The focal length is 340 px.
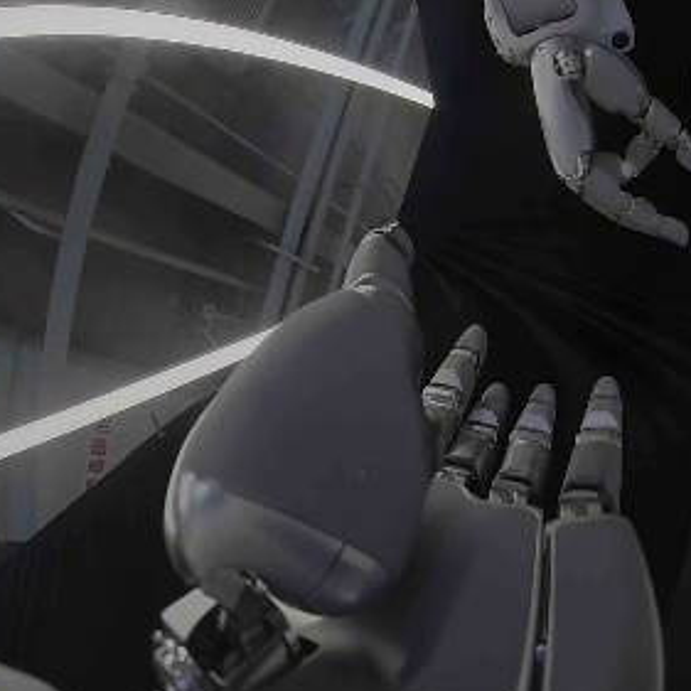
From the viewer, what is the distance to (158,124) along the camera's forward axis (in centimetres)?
180.1

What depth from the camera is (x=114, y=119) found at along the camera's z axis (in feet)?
4.838

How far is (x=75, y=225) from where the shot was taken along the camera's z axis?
147.0cm

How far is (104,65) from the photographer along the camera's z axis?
4.498 feet

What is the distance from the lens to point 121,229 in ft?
6.125

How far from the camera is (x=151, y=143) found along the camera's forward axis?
180.0 cm

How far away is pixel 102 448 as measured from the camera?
6.836ft
